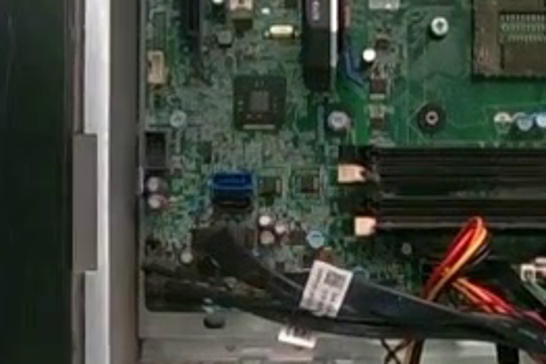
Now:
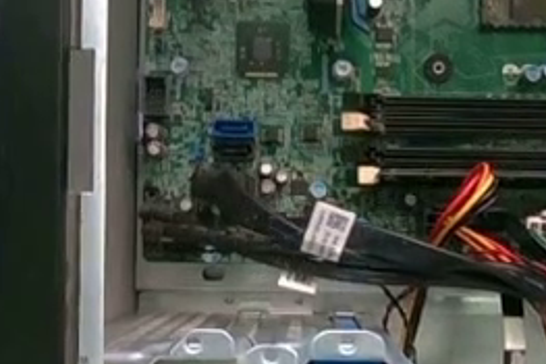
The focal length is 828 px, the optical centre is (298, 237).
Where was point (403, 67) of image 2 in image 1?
[397, 118]
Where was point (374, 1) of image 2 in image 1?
[368, 54]
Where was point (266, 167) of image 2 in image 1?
[265, 219]
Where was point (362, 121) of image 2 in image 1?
[358, 173]
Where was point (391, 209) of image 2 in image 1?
[387, 257]
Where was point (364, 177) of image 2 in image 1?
[360, 228]
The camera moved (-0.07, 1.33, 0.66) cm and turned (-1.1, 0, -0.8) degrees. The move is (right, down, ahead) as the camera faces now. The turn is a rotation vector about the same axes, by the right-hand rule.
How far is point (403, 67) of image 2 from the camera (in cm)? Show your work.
Same point in image 1: (397, 118)
Lens distortion: small
Corrected for the turn = (397, 118) rotated by (1.1, 0, 0.8) degrees = (399, 103)
Disparity in y = 103 - 67 = 36 px
Pixels from centre = 103 - 237 = -134 px
Depth = (focal length * move down - pixels from centre * move ahead) / disparity = (828 * 1.33 - (-134) * 0.66) / 36 = (1101.24 - (-88.44)) / 36 = 1189.68 / 36 = 33.0 cm
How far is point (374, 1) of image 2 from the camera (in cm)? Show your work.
Same point in image 1: (368, 54)
Lens distortion: small
Corrected for the turn = (368, 54) rotated by (1.1, 0, 0.8) degrees = (371, 38)
Disparity in y = 38 - 1 = 37 px
Pixels from centre = 38 - 237 = -199 px
Depth = (focal length * move down - pixels from centre * move ahead) / disparity = (828 * 1.33 - (-199) * 0.66) / 37 = (1101.24 - (-131.34)) / 37 = 1232.58 / 37 = 33.3 cm
